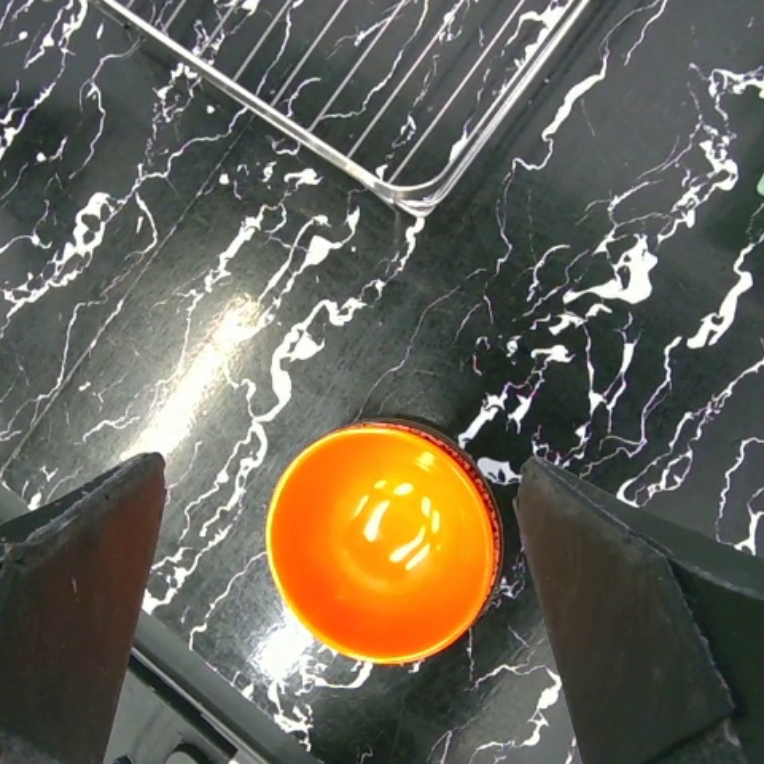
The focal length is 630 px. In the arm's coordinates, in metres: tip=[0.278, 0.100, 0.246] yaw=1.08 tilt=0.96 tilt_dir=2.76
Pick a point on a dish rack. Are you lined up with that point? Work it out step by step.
Dish rack: at (393, 88)
Where the gripper would land, going straight down: (390, 453)
Error right in the picture ≈ 0.000 m
Error up in the picture ≈ 0.227 m
Picture right, in the arm's axes = (cos(yaw), sin(yaw)) = (cos(1.08), sin(1.08)) = (0.471, 0.882)
Picture up, in the arm's axes = (-sin(yaw), cos(yaw)) = (-0.882, 0.471)
Move = error right · picture right + error up · picture up = 0.000 · (0.471, 0.882) + 0.227 · (-0.882, 0.471) = (-0.200, 0.107) m
Goal = tip + move = (0.278, 0.100) + (-0.200, 0.107) = (0.078, 0.207) m
Length of the move = √((-0.200)² + 0.107²) = 0.227 m
Lined up (within 0.02 m)? 0.227 ≥ 0.02, so no
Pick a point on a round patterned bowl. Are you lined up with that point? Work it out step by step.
Round patterned bowl: at (384, 537)
Where the gripper would land, going straight down: (390, 453)
Error right in the picture ≈ -0.005 m
Error up in the picture ≈ -0.044 m
Picture right, in the arm's axes = (cos(yaw), sin(yaw)) = (cos(1.08), sin(1.08)) = (0.471, 0.882)
Picture up, in the arm's axes = (-sin(yaw), cos(yaw)) = (-0.882, 0.471)
Move = error right · picture right + error up · picture up = -0.005 · (0.471, 0.882) + (-0.044) · (-0.882, 0.471) = (0.036, -0.025) m
Goal = tip + move = (0.278, 0.100) + (0.036, -0.025) = (0.314, 0.075) m
Length of the move = √(0.036² + (-0.025)²) = 0.044 m
Lined up (within 0.02 m)? 0.044 ≥ 0.02, so no
